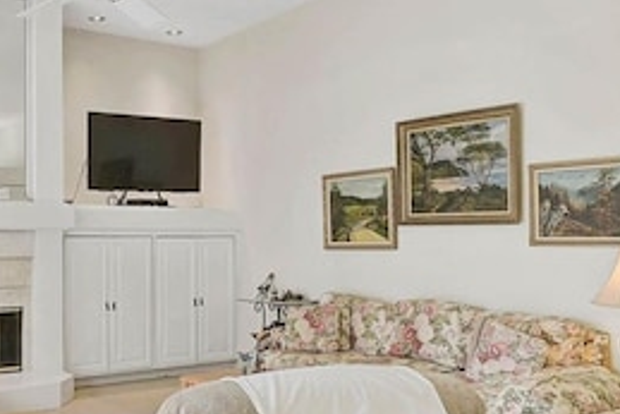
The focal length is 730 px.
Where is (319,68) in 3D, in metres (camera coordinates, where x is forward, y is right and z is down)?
(6.61, 0.03, -1.20)

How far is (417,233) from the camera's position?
230 inches

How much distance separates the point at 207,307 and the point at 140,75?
2495 mm

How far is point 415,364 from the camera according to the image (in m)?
5.07

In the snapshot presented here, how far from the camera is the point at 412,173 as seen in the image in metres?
5.84

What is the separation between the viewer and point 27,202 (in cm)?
561

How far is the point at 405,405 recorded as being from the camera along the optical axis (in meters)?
1.83

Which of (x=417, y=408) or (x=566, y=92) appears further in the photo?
(x=566, y=92)

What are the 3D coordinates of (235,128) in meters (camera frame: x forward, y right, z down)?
(7.47, -0.79, -0.80)

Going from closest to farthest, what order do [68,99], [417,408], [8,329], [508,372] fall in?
[417,408]
[508,372]
[8,329]
[68,99]

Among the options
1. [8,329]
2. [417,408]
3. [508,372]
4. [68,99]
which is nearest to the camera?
[417,408]

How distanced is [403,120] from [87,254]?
286 centimetres

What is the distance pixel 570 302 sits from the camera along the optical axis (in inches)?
195

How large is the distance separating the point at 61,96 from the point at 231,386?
4845 mm

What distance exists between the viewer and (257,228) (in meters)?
7.18

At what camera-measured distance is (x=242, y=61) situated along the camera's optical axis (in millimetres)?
7400

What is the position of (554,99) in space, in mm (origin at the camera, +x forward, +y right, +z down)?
(5119, 1454, -663)

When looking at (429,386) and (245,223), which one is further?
(245,223)

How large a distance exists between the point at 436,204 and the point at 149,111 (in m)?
3.26

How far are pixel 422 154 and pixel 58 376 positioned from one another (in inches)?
132

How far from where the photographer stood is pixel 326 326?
5.73 m

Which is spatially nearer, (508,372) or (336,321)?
(508,372)

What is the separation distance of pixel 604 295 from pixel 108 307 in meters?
3.87
